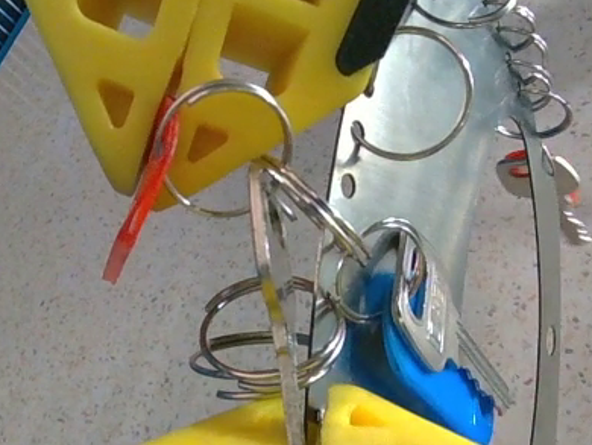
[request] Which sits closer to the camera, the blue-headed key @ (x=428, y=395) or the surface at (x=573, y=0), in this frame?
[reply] The blue-headed key @ (x=428, y=395)
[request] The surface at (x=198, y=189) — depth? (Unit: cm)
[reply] 8.6 cm
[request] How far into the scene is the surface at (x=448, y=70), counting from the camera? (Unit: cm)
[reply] 13.4 cm
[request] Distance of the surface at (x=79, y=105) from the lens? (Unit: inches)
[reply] 3.1 in
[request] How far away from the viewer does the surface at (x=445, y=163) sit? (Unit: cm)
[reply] 12.6 cm
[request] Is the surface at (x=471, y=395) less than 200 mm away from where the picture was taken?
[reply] Yep
